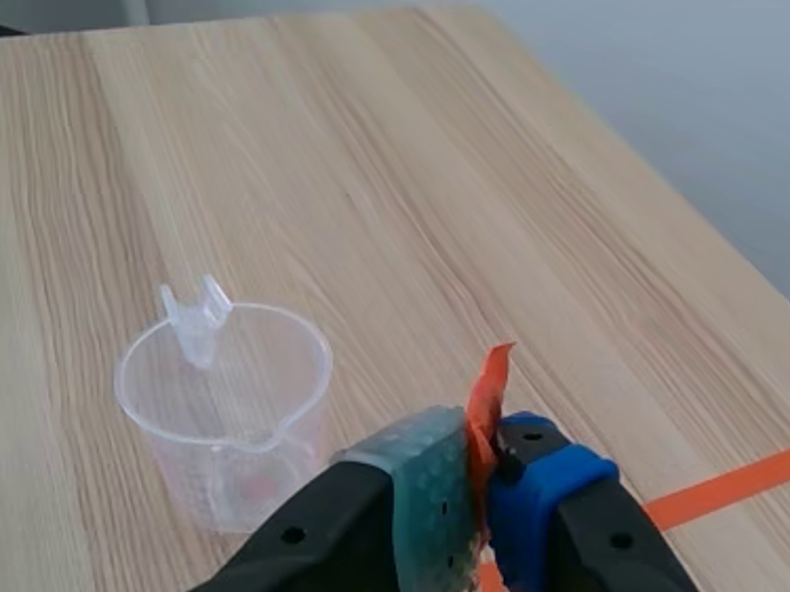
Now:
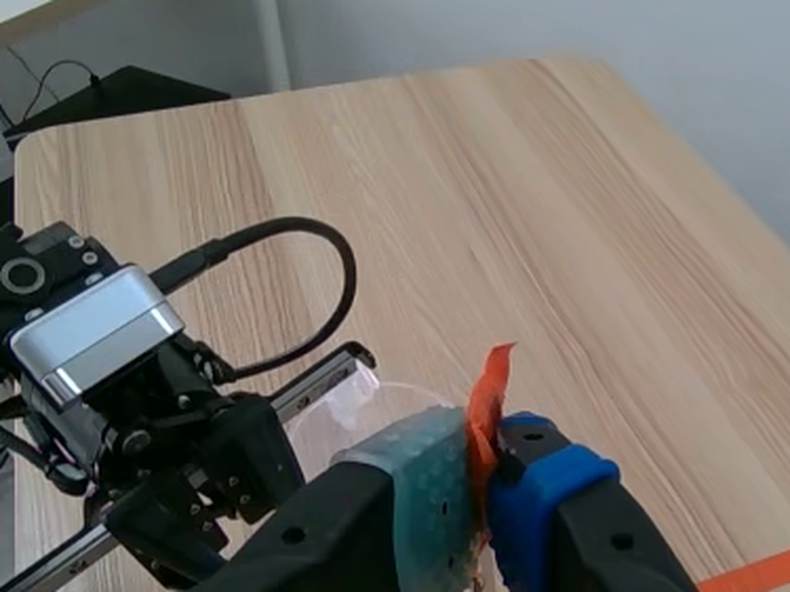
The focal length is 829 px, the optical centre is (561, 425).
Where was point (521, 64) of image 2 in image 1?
[401, 11]
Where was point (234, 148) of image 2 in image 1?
[77, 80]
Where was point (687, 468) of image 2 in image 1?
[581, 408]
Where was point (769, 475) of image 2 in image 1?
[667, 414]
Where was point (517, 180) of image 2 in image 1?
[396, 122]
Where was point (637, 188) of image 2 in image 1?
[524, 134]
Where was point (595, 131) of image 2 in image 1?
[479, 78]
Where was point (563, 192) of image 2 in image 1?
[446, 136]
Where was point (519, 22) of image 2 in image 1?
out of view
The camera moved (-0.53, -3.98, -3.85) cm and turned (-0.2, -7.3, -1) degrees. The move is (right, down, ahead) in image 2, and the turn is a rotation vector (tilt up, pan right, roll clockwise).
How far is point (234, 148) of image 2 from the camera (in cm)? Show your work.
Same point in image 1: (77, 80)
Lens distortion: too large to triangulate
Depth ~ 77.4 cm
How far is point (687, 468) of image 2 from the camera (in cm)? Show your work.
Same point in image 1: (581, 408)
Lens distortion: small
Without the rotation = (581, 408) rotated by (0.2, 7.3, 1) degrees = (688, 406)
Shift in y = 406 - 468 = -62 px
Pixels from centre = 406 - 425 = -19 px
Depth = (focal length * move down - pixels from centre * move ahead) / shift = (829 * (-3.98) - (-19) * (-3.85)) / (-62) = (-3299.42 - 73.15) / (-62) = -3372.57 / (-62) = 54.4 cm
